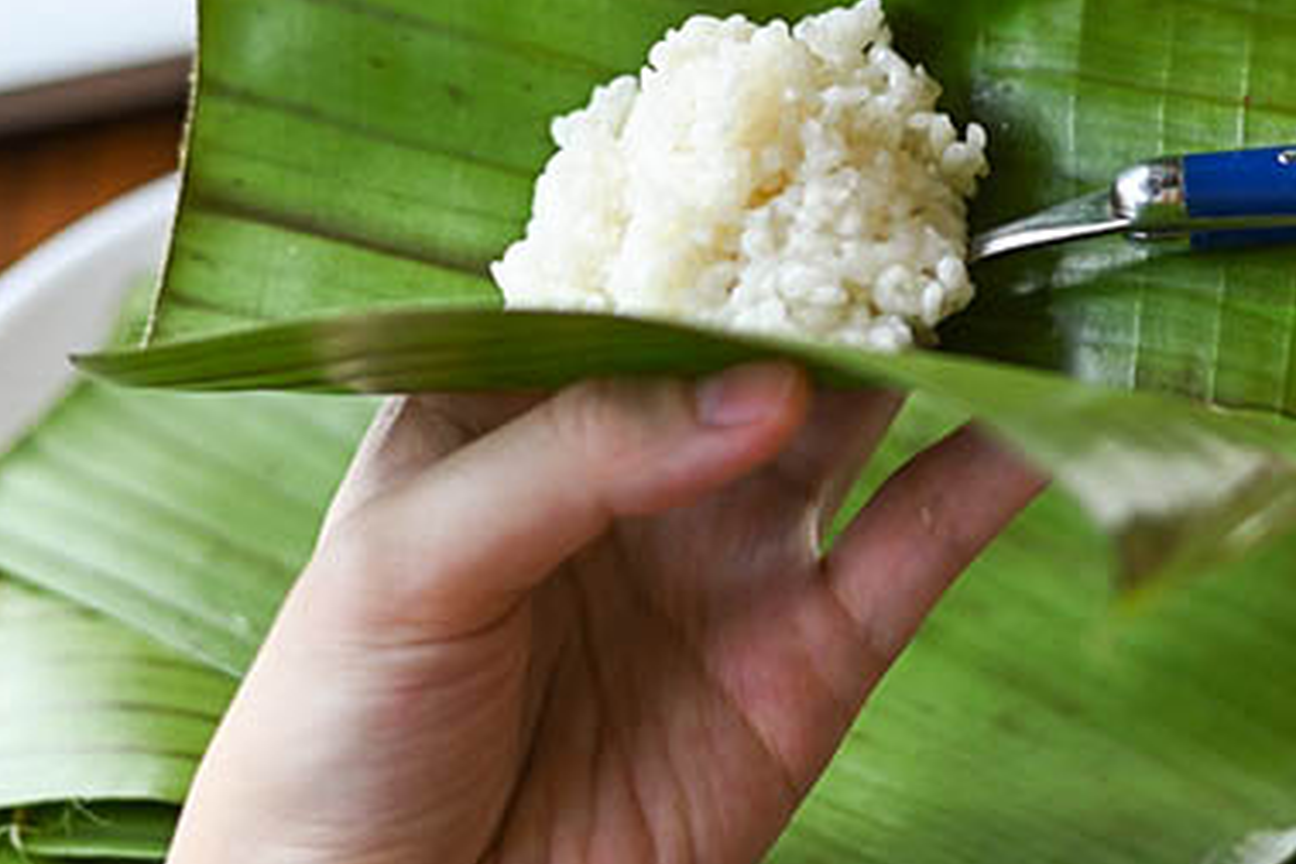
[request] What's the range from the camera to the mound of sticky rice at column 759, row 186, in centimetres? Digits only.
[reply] 63.8
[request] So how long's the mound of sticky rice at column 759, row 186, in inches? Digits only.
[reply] 2.9
